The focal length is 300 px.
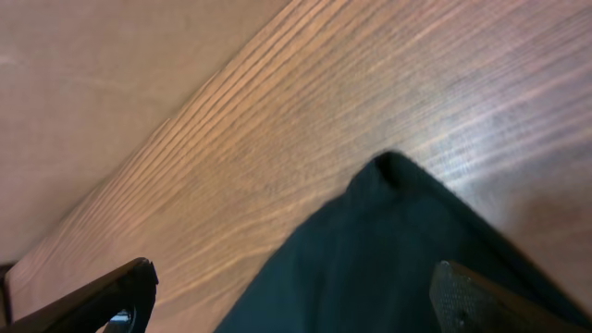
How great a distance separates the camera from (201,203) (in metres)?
0.25

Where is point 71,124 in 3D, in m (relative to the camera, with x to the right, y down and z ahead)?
(-0.188, -0.035, 0.252)

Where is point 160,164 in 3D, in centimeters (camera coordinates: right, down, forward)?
(-13.0, -0.1, 29.2)

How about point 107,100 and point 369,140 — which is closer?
point 369,140

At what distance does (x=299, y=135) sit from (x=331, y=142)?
0.99 inches

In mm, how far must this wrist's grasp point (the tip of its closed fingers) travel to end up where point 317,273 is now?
99

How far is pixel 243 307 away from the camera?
0.720 ft

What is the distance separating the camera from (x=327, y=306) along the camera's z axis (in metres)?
0.18

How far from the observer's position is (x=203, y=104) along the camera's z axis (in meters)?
0.26

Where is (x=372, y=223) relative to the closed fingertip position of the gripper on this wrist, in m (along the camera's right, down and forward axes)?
(0.045, -0.002, 0.075)

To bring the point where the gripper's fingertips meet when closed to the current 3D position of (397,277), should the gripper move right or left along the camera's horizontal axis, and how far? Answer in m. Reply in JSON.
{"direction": "right", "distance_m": 0.056}

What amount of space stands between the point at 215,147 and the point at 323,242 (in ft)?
0.40

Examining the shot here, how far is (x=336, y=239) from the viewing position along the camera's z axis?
0.18m

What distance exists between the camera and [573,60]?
0.13 meters

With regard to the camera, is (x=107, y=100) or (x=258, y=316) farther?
(x=107, y=100)

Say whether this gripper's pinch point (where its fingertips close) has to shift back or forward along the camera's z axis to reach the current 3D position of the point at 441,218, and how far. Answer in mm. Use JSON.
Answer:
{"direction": "forward", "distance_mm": 56}

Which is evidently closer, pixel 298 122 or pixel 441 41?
pixel 441 41

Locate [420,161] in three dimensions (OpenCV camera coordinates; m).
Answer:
(0.067, -0.002, 0.158)

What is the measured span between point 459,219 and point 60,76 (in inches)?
10.40

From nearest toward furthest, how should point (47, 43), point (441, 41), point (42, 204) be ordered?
1. point (441, 41)
2. point (47, 43)
3. point (42, 204)

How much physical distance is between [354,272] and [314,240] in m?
0.03

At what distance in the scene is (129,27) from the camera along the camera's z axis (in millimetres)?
191

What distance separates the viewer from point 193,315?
0.819 ft

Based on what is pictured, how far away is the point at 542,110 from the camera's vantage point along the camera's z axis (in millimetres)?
131

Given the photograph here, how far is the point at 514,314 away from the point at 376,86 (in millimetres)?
137

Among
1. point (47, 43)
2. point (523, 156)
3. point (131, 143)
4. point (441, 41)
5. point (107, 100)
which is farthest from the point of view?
point (131, 143)

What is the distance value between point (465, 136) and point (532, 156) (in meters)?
0.03
